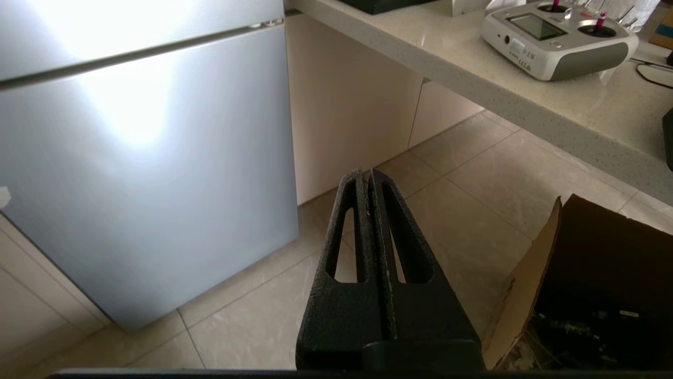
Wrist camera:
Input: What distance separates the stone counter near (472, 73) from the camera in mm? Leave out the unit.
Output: 482
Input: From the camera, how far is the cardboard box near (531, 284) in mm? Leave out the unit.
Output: 839
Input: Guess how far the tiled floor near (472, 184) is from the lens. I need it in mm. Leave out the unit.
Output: 1544
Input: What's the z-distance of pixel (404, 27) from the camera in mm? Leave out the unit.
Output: 592
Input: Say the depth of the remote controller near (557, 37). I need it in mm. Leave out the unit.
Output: 462
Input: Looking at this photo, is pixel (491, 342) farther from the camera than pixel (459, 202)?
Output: no
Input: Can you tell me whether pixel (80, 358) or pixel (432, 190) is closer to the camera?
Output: pixel (80, 358)
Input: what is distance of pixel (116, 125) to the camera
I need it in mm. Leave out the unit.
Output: 645
